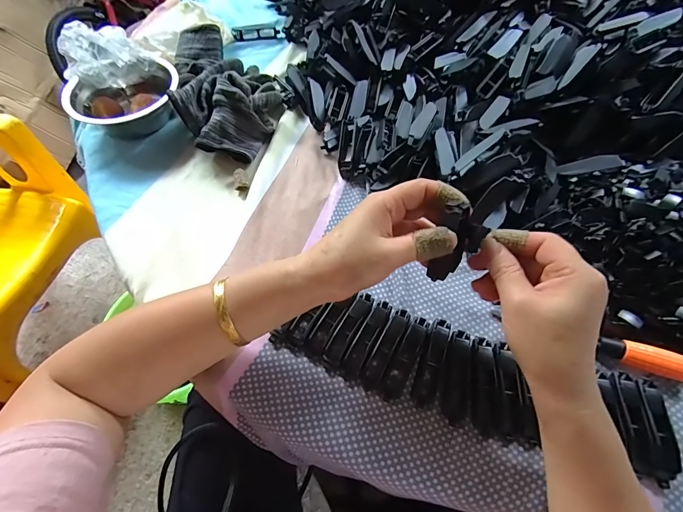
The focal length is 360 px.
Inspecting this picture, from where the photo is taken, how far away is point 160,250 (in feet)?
1.263

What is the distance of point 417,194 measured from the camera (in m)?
0.257

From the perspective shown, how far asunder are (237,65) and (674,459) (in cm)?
60.8

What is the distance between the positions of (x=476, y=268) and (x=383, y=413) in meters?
0.139

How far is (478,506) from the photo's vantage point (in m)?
0.267

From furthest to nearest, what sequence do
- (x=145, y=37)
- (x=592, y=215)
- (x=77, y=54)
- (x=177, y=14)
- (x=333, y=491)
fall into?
(x=333, y=491) > (x=177, y=14) > (x=145, y=37) > (x=77, y=54) > (x=592, y=215)

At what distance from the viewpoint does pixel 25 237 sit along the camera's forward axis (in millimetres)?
1019

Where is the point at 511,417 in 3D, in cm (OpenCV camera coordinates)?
(13.5, 12.8, 28.8)

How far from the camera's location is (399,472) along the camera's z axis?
0.277m

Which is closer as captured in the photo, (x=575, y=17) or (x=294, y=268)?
(x=294, y=268)

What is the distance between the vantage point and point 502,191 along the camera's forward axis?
0.368 metres

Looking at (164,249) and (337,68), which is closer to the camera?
(164,249)

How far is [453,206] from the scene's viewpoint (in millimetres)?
249

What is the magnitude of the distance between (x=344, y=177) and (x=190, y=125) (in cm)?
19.1

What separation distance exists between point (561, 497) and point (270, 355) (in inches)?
9.29

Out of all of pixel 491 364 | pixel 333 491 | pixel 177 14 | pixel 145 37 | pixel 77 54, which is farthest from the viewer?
pixel 333 491

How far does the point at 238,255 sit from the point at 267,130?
178 mm

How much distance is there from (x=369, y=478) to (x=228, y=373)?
0.143 m

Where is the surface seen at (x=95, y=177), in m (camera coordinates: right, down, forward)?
(-0.302, -0.096, 0.446)

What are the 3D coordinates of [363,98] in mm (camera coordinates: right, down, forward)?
(30, -207, 480)

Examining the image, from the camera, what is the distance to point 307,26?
0.536 meters

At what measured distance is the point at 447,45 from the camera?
0.516 metres

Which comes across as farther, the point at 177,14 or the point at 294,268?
the point at 177,14
